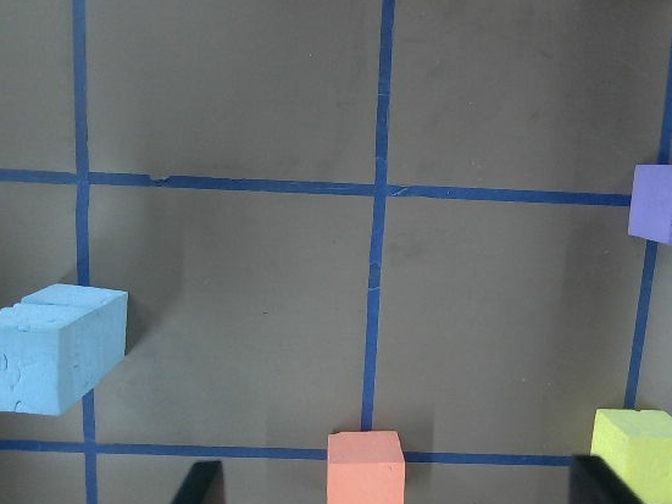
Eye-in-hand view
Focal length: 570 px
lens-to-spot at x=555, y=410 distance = 50 centimetres
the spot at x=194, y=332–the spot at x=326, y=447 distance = 16 centimetres
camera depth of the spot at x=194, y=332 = 49 centimetres
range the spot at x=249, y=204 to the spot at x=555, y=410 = 33 centimetres
